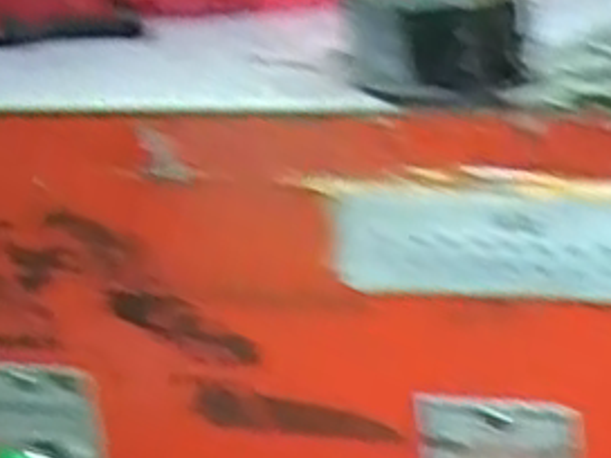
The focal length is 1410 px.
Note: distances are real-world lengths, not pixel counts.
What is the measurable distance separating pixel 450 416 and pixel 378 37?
0.492 feet

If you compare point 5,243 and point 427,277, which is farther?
point 5,243

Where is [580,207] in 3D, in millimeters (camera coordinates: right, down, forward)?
(96, -8, 487)

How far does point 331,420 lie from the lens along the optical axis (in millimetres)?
594

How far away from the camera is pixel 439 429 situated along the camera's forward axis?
0.546 m

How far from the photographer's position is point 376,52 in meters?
0.557

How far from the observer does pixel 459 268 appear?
20.32 inches

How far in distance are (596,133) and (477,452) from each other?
14.2cm

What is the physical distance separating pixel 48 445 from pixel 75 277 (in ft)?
0.271

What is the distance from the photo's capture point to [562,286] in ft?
1.647

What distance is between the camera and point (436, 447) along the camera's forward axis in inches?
21.63

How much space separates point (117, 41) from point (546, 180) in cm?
35.8

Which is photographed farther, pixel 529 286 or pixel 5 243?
pixel 5 243

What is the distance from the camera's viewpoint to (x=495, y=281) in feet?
1.677

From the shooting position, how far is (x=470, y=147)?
1.636 ft

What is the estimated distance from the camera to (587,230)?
0.488 meters

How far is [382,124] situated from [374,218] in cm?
3.5

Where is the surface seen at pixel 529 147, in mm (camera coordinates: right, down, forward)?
(78, -29, 488)

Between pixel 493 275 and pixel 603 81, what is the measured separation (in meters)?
0.080

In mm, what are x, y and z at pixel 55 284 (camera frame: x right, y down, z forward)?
(-103, 23, 599)
